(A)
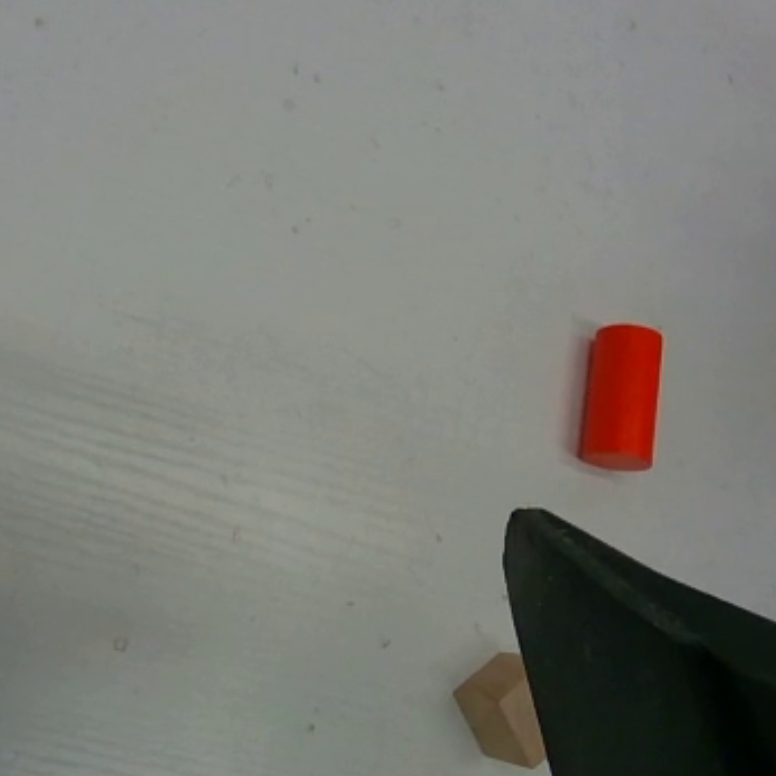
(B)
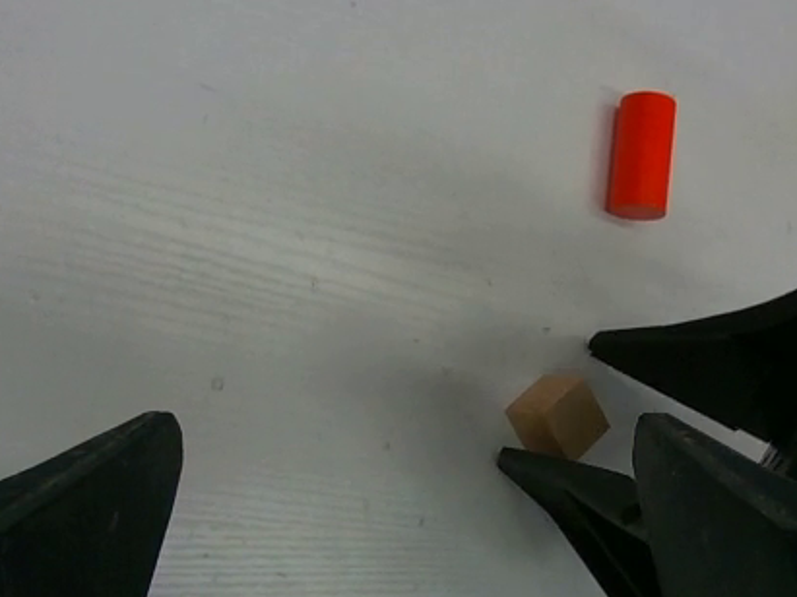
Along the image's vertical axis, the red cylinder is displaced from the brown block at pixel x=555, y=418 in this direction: up.
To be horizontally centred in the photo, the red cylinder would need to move left.
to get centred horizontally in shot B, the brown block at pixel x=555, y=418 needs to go left.
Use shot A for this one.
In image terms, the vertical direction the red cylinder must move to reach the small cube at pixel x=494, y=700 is down.
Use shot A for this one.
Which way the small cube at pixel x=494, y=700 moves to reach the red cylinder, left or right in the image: right.
